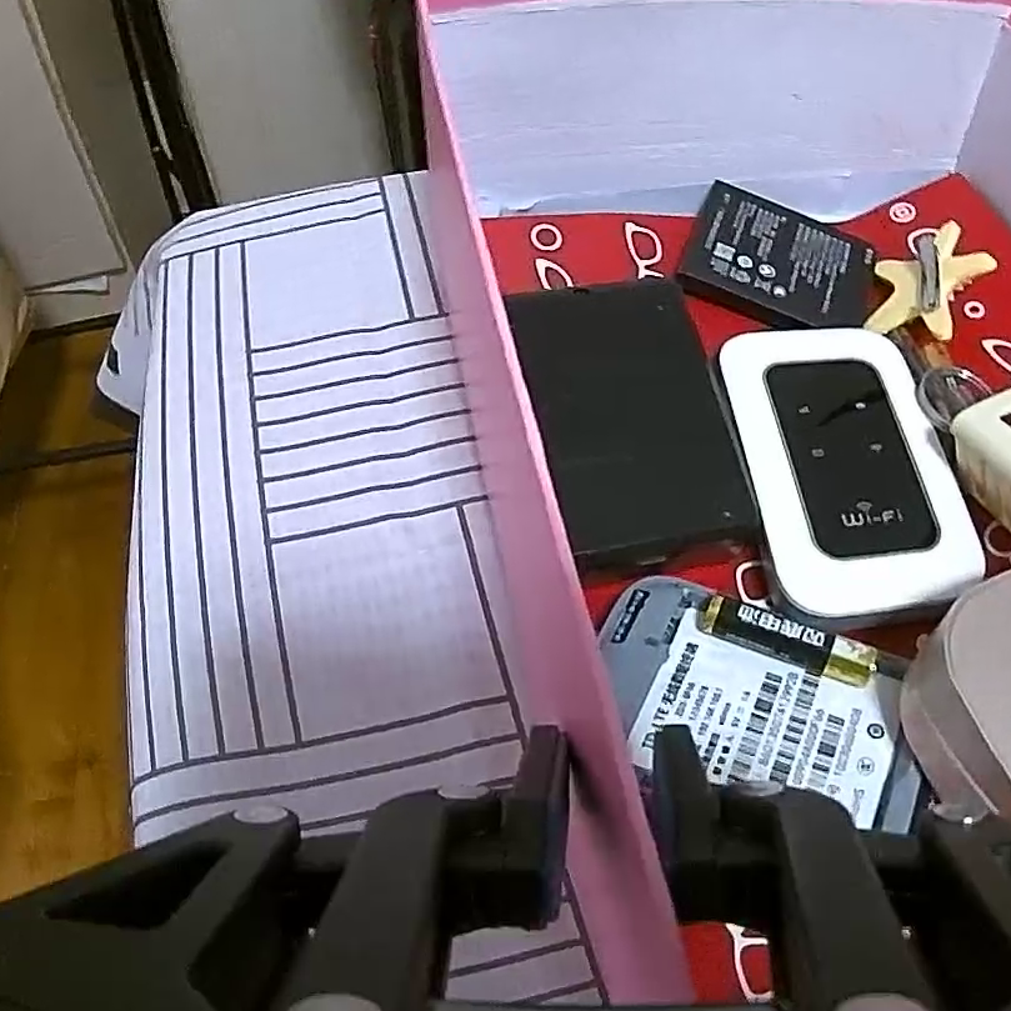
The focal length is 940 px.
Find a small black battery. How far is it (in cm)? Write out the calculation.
Pixel: (760, 259)
Edges: (692, 231), (872, 303)
Apparent size = √((872 − 692)² + (303 − 231)²) = 194 px
True size ≈ 6.6 cm
Distance = focal length × true size / apparent size = 940 × 6.6 / 194 = 32.0 cm
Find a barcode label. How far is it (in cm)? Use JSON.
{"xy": [809, 682], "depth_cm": 22.6}
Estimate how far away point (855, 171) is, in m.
0.32
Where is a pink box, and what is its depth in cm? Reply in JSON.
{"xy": [572, 84], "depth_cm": 26.7}
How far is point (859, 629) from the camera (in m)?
0.24
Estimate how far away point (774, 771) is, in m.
0.21
